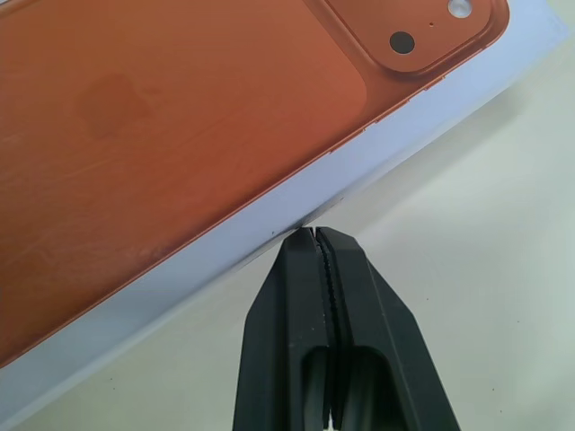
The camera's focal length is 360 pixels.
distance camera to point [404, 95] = 101 millimeters
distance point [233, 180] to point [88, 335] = 51 millimeters
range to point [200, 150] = 98 millimeters
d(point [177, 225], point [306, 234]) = 35 millimeters
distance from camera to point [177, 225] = 94 millimeters
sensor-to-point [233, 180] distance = 97 millimeters
